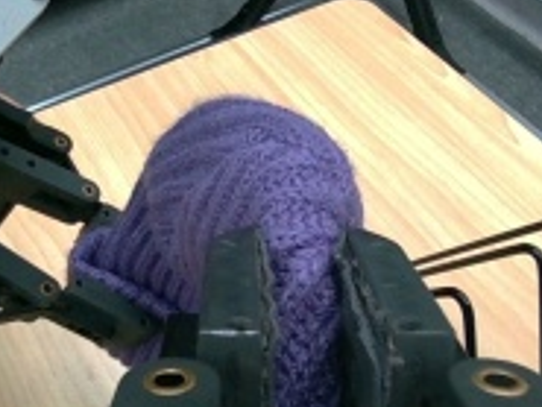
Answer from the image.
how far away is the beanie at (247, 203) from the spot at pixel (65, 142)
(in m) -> 0.141
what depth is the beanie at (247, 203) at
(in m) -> 0.131
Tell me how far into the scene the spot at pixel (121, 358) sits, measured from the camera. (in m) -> 0.242
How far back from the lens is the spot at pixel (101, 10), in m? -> 1.585
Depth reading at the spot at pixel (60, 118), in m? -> 0.484
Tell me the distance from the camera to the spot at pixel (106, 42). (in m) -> 1.505
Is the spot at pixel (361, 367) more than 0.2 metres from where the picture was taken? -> no
